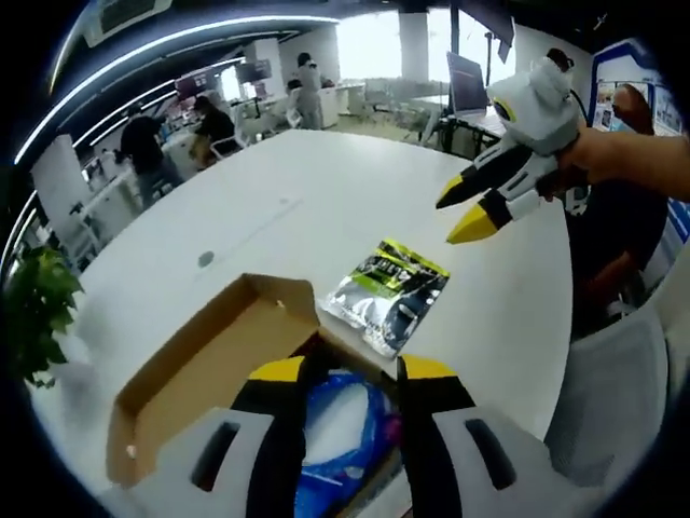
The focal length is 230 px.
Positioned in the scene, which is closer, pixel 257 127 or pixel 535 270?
pixel 535 270

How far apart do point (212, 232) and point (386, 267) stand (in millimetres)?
377

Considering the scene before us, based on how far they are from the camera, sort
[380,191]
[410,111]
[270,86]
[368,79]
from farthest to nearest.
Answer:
[368,79], [270,86], [410,111], [380,191]

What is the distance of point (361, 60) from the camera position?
3.509m

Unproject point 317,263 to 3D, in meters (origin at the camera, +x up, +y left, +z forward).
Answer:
(-0.010, 0.055, 0.346)

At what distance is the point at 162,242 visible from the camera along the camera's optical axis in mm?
432

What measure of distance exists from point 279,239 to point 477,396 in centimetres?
38.7

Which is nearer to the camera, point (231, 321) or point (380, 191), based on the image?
point (231, 321)

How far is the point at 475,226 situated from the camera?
18.0 cm

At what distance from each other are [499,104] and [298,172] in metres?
0.545

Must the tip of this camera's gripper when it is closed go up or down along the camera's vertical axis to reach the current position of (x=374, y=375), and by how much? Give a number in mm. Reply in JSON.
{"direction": "down", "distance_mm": 40}

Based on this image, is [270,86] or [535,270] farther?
[270,86]

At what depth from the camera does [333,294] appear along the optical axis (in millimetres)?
305

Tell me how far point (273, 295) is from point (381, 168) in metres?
0.453

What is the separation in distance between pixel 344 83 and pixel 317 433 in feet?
17.124

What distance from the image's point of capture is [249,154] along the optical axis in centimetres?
77.9

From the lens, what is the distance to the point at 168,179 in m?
1.848

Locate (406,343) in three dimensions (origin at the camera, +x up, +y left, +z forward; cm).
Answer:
(-10.2, -6.3, 24.9)

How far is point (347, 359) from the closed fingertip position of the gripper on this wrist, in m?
0.056

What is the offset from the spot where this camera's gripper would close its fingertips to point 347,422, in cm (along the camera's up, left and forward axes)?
(-8.8, 0.2, 3.0)

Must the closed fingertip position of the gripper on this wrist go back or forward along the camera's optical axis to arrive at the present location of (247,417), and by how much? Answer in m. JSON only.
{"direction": "back", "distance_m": 0.075}

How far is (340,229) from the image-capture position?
39.9 centimetres

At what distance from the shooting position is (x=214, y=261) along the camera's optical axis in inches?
14.45

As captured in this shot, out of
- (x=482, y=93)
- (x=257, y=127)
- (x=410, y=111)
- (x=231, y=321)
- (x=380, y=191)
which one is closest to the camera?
(x=231, y=321)

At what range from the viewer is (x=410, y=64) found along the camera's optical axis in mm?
3150

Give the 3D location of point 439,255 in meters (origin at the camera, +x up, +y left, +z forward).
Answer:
(0.003, -0.135, 0.341)

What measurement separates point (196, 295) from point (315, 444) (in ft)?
1.000
